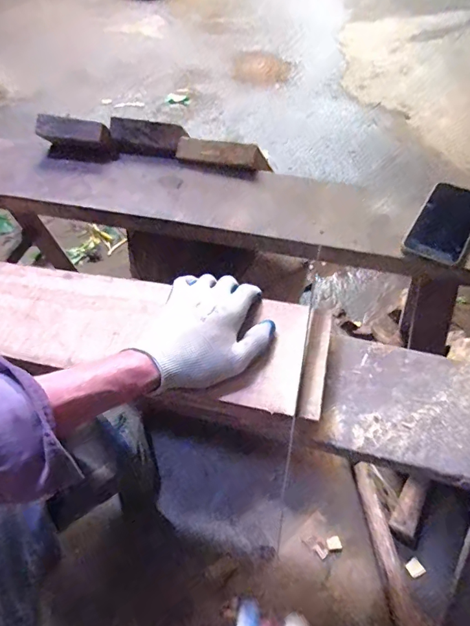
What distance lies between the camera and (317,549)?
0.778 m

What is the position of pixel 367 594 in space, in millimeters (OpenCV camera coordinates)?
(226, 481, 737)

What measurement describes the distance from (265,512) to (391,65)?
6.849 feet

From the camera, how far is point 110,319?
1.591 ft

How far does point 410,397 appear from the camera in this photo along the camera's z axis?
0.454m

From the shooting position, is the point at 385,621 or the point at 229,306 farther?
the point at 385,621

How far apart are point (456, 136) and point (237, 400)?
64.19 inches

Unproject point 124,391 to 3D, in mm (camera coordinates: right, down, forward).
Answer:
(-95, 68, 374)

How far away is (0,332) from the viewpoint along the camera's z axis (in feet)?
1.616

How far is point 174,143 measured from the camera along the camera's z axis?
724 mm

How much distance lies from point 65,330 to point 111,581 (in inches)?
20.73

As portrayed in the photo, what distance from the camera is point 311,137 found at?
5.465 ft

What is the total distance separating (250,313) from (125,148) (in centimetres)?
43.1

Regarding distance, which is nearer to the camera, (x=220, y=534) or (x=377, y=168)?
(x=220, y=534)

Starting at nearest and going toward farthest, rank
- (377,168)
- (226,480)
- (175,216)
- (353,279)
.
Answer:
(175,216) → (226,480) → (353,279) → (377,168)

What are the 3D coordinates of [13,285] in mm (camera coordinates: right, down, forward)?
(-273, -34, 533)

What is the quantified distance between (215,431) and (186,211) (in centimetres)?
46.4

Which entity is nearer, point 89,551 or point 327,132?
point 89,551

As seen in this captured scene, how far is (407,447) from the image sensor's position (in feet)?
1.383

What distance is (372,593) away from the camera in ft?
2.417

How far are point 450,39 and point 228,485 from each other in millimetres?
2370

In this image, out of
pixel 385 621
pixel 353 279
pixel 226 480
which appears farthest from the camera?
pixel 353 279

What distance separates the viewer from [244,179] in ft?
2.296
